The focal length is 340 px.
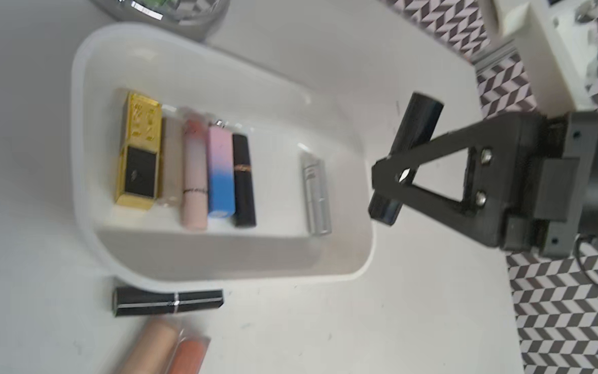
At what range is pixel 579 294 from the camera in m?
0.60

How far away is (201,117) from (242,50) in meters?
0.11

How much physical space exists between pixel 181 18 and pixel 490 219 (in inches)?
12.17

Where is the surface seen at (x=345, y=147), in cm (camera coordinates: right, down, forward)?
(5.3, -3.7, 38.4)

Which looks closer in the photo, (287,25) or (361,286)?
(361,286)

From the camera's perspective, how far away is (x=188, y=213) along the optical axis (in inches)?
11.50

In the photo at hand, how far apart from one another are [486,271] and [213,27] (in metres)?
0.60

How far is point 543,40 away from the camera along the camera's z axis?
0.592 feet

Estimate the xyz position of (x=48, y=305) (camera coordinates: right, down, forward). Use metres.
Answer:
(-0.169, 0.077, 0.230)

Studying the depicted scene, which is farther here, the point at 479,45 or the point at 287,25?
the point at 479,45

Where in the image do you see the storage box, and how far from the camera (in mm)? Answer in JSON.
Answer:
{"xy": [79, 98], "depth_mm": 228}

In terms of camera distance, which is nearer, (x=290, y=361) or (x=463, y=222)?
(x=463, y=222)

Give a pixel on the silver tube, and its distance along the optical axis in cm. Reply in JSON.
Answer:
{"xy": [316, 198], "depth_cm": 38.1}

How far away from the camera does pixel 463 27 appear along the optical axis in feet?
2.33

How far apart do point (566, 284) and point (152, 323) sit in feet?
2.41

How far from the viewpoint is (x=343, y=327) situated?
37.6 centimetres

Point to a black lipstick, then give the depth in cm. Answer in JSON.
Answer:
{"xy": [421, 118], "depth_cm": 21.1}

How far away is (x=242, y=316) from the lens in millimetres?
308

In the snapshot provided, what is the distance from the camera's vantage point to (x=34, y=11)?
0.29 meters

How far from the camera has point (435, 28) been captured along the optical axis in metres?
0.70
